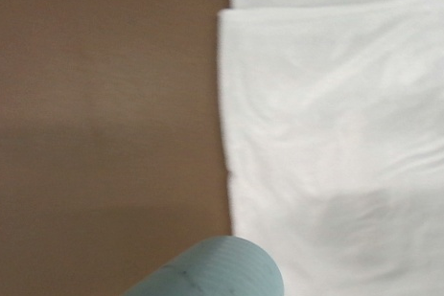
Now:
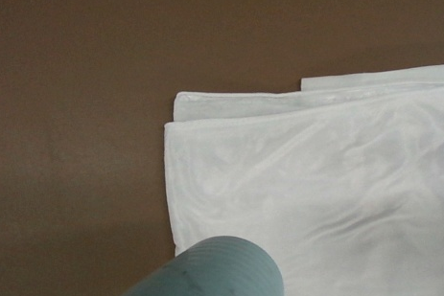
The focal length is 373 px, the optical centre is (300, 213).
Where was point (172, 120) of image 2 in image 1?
[230, 6]
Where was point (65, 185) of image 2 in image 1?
[99, 92]
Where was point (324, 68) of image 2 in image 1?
out of view
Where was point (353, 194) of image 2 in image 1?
out of view
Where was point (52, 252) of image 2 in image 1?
[86, 175]
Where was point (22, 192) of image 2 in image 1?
[48, 99]
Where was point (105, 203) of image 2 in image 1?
[146, 117]
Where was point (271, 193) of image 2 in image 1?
[352, 109]
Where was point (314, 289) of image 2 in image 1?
[394, 233]
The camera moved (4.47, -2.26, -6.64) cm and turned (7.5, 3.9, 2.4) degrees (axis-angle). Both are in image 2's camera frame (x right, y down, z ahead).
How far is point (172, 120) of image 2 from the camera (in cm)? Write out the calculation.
In image 1: (230, 6)
Lens distortion: small
Without the rotation = (230, 6) rotated by (-7.5, -3.9, -2.4) degrees = (201, 67)
Shift in y = 67 - 120 = -53 px
Pixels from centre = 67 - 213 = -146 px
Depth = (focal length * move down - pixels from centre * move ahead) / shift = (373 * (-2.26) - (-146) * (-6.64)) / (-53) = (-842.98 - 969.44) / (-53) = -1812.42 / (-53) = 34.2 cm
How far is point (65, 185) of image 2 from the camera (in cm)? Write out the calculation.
In image 1: (99, 92)
Lens distortion: small
Without the rotation = (99, 92) rotated by (-7.5, -3.9, -2.4) degrees = (68, 149)
Shift in y = 149 - 185 = -36 px
Pixels from centre = 149 - 213 = -64 px
Depth = (focal length * move down - pixels from centre * move ahead) / shift = (373 * (-2.26) - (-64) * (-6.64)) / (-36) = (-842.98 - 424.96) / (-36) = -1267.94 / (-36) = 35.2 cm
